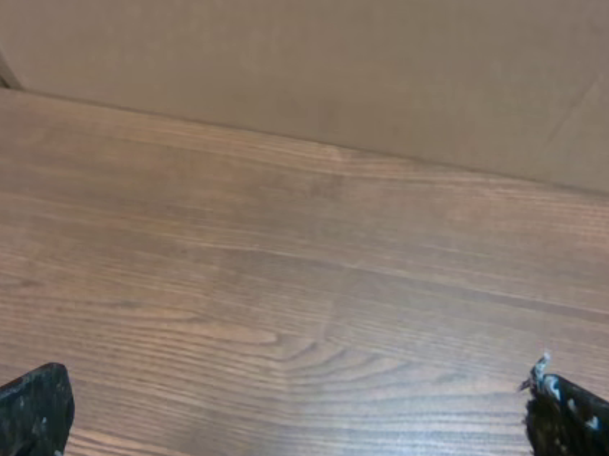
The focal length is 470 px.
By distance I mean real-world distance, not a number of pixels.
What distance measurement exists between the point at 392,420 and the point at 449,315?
12.4 cm

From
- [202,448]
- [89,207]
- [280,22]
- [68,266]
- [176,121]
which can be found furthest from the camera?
[176,121]

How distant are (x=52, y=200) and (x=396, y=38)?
0.42 metres

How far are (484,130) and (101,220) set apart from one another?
447 mm

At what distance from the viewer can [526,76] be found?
1.513 ft

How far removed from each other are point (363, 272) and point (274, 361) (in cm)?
13.4

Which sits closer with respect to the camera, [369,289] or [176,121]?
[369,289]

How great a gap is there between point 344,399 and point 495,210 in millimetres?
286

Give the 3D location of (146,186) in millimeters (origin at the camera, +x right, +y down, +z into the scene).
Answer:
(-189, -50, 559)

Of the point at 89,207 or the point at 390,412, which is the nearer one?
the point at 390,412

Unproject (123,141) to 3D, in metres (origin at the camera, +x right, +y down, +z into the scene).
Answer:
(-0.230, -0.110, 0.594)

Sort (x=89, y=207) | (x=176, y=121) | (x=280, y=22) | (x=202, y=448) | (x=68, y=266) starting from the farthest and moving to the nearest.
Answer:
(x=176, y=121)
(x=89, y=207)
(x=68, y=266)
(x=280, y=22)
(x=202, y=448)

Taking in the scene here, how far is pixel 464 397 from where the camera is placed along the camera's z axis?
43.9 centimetres

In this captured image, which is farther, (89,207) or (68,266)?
(89,207)

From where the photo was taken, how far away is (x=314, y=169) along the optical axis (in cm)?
57.8

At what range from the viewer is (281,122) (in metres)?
0.59

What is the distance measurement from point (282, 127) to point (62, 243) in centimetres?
29.0

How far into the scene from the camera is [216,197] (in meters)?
0.55

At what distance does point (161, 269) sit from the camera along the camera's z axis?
501 millimetres

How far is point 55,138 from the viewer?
59.3 centimetres

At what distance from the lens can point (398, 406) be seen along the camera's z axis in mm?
433

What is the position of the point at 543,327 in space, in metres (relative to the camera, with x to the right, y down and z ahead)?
(0.246, 0.102, 0.478)

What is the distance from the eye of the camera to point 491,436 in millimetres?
422
